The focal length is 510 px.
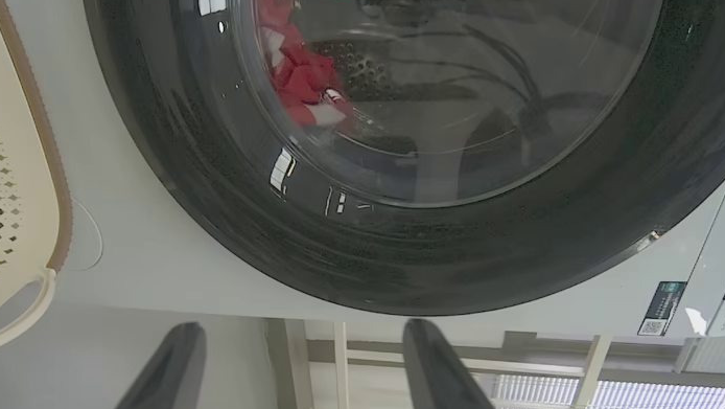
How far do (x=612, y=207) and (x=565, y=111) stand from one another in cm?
8.6

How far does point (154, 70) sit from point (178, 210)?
152 millimetres

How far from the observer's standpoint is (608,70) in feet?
1.403

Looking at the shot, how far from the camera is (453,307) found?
0.462 meters

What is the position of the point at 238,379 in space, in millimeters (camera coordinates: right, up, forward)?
(-359, -511, 1404)

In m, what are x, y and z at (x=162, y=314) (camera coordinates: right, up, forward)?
(-0.398, -0.217, 0.960)

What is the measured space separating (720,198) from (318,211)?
340 mm

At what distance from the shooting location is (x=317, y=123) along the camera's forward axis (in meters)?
0.496

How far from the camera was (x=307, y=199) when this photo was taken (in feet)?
1.521

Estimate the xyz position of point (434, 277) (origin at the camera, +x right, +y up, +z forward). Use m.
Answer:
(0.065, -0.067, 0.465)

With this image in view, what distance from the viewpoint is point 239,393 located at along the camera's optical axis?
1398mm

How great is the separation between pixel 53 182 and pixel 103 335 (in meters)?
0.399

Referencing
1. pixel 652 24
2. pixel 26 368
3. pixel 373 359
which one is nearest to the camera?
pixel 652 24

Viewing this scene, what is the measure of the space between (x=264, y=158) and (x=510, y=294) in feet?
0.809

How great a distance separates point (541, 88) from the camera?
451 mm

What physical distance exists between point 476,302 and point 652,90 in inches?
8.15

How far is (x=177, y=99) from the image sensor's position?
415 millimetres

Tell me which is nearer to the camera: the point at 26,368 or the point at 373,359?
the point at 26,368

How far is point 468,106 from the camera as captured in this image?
48.5 centimetres

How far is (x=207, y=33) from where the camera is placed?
1.367 ft

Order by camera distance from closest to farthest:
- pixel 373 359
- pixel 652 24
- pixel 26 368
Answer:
pixel 652 24 < pixel 26 368 < pixel 373 359

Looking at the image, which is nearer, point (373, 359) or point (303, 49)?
point (303, 49)

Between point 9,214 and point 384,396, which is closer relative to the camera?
point 9,214
